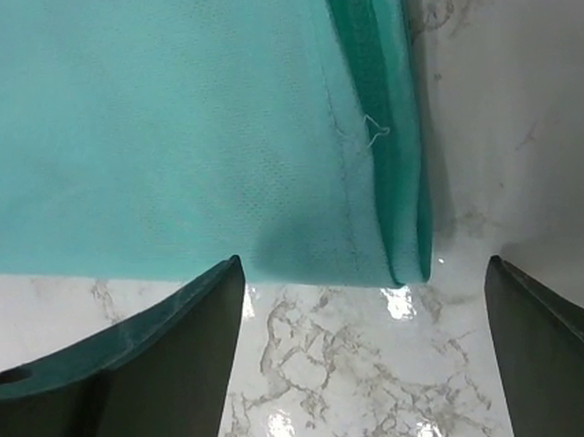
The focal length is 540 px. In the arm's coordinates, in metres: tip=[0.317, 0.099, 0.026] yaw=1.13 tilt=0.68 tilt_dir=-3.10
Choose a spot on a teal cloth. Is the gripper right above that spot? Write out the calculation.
Teal cloth: at (176, 92)
Spot straight below the gripper: (371, 266)
Gap right in the image: about -0.068 m
Gap up in the image: about 0.048 m
Image right, in the arm's axes = (cos(yaw), sin(yaw)) = (cos(1.13), sin(1.13)) = (0.427, 0.904)
Image up, in the arm's axes = (-sin(yaw), cos(yaw)) = (-0.904, 0.427)
Move = gap right * image right + gap up * image up = -0.068 * (0.427, 0.904) + 0.048 * (-0.904, 0.427) = (-0.072, -0.041) m
New position = tip + move = (0.317, 0.099) + (-0.072, -0.041) = (0.245, 0.058) m
Length of the move = sqrt((-0.072)^2 + (-0.041)^2) = 0.083 m
Lined up (within 0.02 m)? 0.083 >= 0.02, so no
